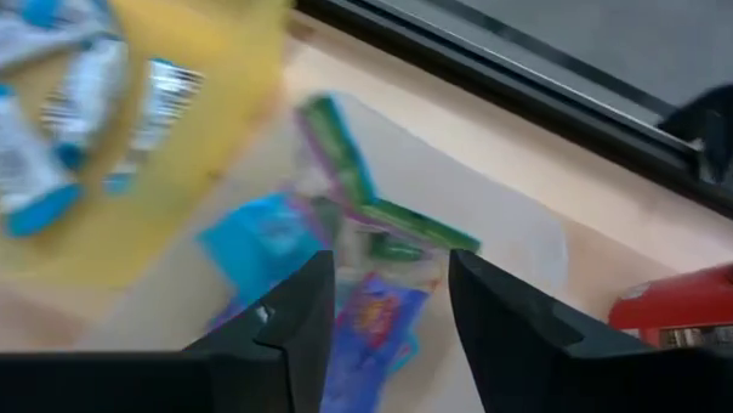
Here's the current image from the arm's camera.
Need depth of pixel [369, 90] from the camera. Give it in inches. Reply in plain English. Seen from the camera, pixel [369, 90] lies at a depth of 9.8 inches.
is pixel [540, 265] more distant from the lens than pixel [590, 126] No.
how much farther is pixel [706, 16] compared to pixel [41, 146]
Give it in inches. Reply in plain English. Along the optical axis, pixel [706, 16] is offset behind pixel [41, 146] by 51.8 inches.
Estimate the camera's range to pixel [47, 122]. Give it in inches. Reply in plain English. The camera sees pixel [47, 122] at a depth of 7.9 inches.
